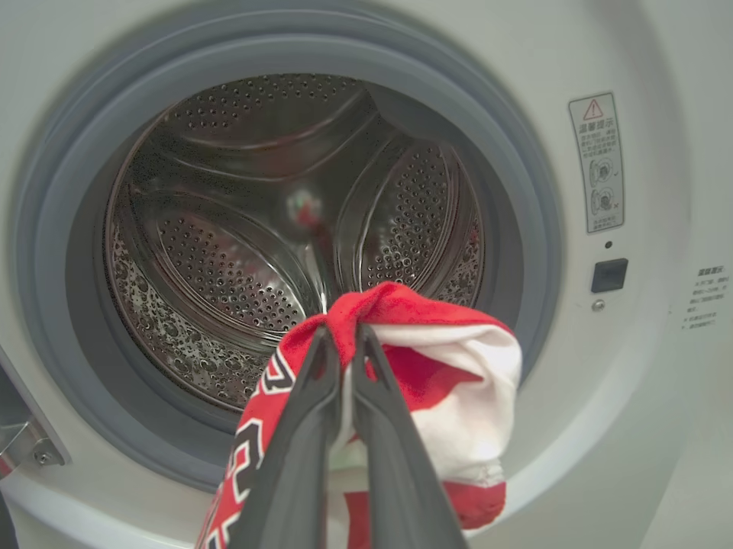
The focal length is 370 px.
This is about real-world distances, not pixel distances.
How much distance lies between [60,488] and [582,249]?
38.0 centimetres

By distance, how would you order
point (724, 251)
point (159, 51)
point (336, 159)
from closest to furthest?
point (159, 51) → point (724, 251) → point (336, 159)

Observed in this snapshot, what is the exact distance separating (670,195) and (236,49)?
0.791 ft

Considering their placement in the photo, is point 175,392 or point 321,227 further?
point 321,227

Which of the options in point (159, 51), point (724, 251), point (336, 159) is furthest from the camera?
point (336, 159)

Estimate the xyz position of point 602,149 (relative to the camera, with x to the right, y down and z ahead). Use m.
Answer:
(0.125, -0.066, 0.206)

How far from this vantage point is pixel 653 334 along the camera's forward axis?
24.9 centimetres

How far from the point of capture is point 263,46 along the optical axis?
0.168 m

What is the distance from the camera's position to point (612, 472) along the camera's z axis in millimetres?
306

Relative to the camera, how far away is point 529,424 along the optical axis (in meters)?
0.283

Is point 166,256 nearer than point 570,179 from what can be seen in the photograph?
No

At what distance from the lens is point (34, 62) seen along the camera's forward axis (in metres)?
0.141

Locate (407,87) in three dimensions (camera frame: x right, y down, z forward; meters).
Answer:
(0.021, -0.094, 0.193)

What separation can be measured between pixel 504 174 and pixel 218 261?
44.0 cm

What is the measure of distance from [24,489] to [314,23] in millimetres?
331

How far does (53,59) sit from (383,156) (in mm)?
406

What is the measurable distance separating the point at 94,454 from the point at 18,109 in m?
0.213

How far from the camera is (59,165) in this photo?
0.168 metres

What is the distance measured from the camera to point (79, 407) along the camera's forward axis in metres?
0.215

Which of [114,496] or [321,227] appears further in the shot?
[321,227]

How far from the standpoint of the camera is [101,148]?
0.560 feet

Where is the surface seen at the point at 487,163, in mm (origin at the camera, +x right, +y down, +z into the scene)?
(68, -62, 216)

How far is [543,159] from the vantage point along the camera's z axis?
203mm
